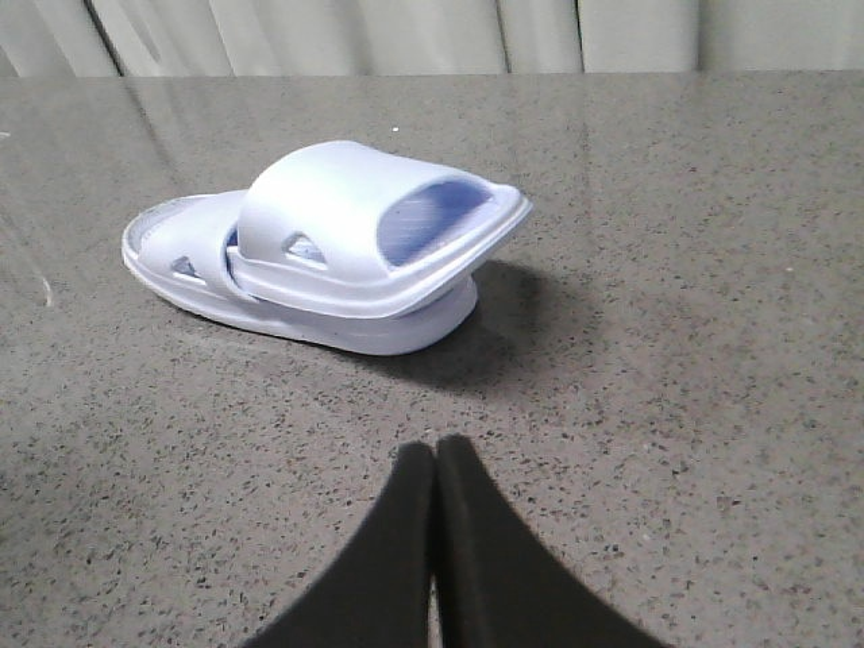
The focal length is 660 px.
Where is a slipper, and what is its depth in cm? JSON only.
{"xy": [353, 246], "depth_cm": 27.1}
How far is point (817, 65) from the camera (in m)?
0.501
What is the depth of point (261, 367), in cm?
35.3
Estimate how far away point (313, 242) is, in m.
0.286
